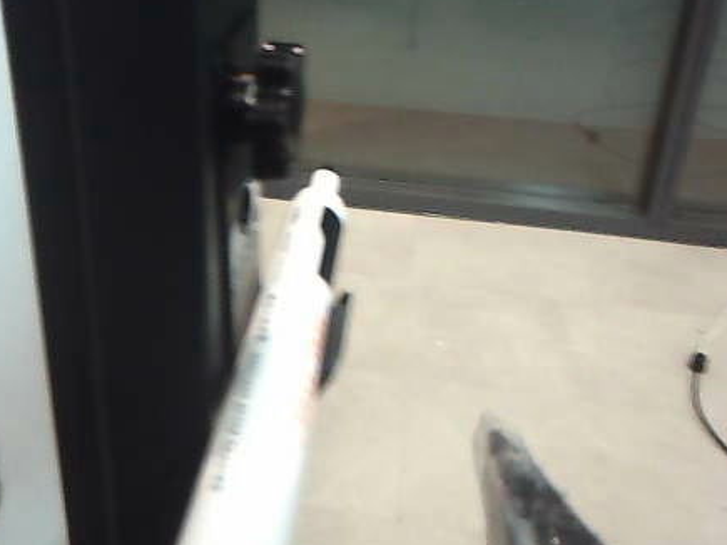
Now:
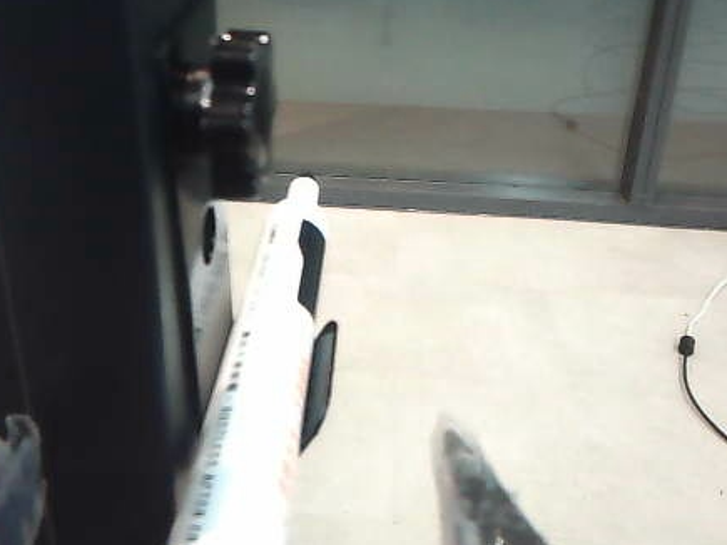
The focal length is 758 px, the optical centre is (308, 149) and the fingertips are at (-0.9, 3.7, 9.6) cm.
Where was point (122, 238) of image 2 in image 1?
[180, 204]
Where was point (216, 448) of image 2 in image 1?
[247, 384]
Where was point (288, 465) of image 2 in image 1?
[305, 402]
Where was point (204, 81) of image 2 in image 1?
[249, 82]
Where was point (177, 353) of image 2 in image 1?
[218, 304]
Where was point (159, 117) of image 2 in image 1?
[213, 110]
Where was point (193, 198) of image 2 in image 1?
[235, 178]
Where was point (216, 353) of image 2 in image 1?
[245, 312]
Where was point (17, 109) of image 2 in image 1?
[105, 97]
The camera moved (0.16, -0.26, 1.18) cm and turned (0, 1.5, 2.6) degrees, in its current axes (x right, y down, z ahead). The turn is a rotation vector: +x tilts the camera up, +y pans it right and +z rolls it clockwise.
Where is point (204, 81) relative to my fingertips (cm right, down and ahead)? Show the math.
Same point in image 1: (249, 82)
Lens distortion: small
Corrected for the turn = (249, 82) rotated by (0, -1.5, -2.6) degrees = (226, 85)
Parallax in x = 226 − 204 = 22 px
Pixels from centre = 226 − 308 = -82 px
Depth = (focal length × move right − pixels from centre × move ahead) / parallax = (758 × 0.16 − (-82) × 1.18) / 22 = (121.28 − (-96.76)) / 22 = 218.04 / 22 = 9.9 cm
Right of the camera = (x − centre x) × depth / focal length = (204 − 308) × 9.9 / 758 = -1.4 cm
Down from the camera = (y − centre y) × depth / focal length = (81 − 149) × 9.9 / 758 = -0.9 cm
From the fingertips = (right, down, depth) − fingertips = (-1.4, -0.9, 9.9) − (-0.9, 3.7, 9.6) = (-0.5, -4.6, 0.3) cm
Between the fingers? no
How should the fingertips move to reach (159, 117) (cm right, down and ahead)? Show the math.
Same point in image 1: (213, 110)
Lens distortion: small
Corrected for the turn = (213, 110) rotated by (0, -1.5, -2.6) degrees = (191, 115)
Parallax in x = 191 − 159 = 32 px
Pixels from centre = 191 − 308 = -117 px
Depth = (focal length × move right − pixels from centre × move ahead) / parallax = (758 × 0.16 − (-117) × 1.18) / 32 = (121.28 − (-138.06)) / 32 = 259.34 / 32 = 8.1 cm
Right of the camera = (x − centre x) × depth / focal length = (159 − 308) × 8.1 / 758 = -1.6 cm
Down from the camera = (y − centre y) × depth / focal length = (117 − 149) × 8.1 / 758 = -0.3 cm
From the fingertips = (right, down, depth) − fingertips = (-1.6, -0.3, 8.1) − (-0.9, 3.7, 9.6) = (-0.7, -4.0, -1.5) cm
Between the fingers? no
